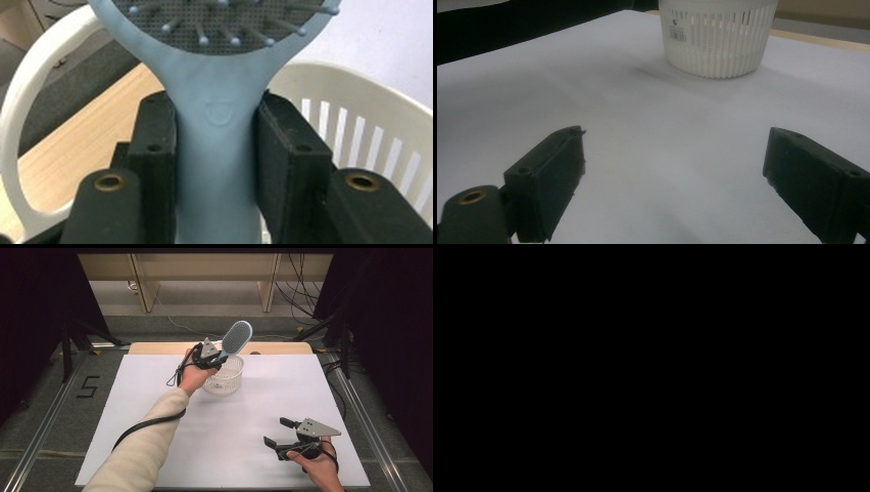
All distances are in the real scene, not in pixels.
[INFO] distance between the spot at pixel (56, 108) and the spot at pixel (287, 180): 1488 millimetres.
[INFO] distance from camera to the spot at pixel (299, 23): 89 millimetres.
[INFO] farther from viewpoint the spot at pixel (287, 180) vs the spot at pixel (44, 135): The spot at pixel (44, 135).
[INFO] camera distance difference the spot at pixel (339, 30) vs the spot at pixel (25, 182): 47 millimetres.
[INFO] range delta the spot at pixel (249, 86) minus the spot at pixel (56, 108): -1331 millimetres.
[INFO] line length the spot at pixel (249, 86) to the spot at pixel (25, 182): 277 millimetres.
